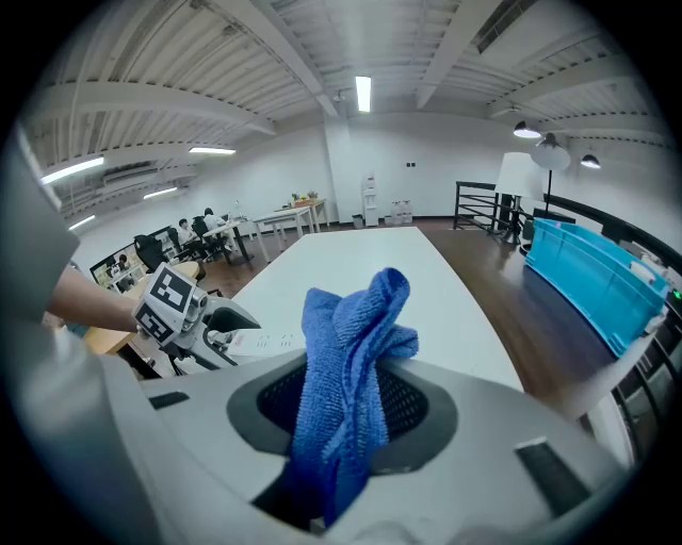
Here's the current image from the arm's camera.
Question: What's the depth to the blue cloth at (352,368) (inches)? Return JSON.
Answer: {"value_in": 2.9}

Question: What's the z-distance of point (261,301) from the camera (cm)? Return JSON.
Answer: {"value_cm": 37.5}

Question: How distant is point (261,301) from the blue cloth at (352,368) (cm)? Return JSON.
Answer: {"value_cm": 36.8}

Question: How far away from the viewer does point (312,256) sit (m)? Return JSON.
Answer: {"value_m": 0.586}

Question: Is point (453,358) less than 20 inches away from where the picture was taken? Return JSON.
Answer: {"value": true}

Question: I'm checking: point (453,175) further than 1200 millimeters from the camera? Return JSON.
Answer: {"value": true}

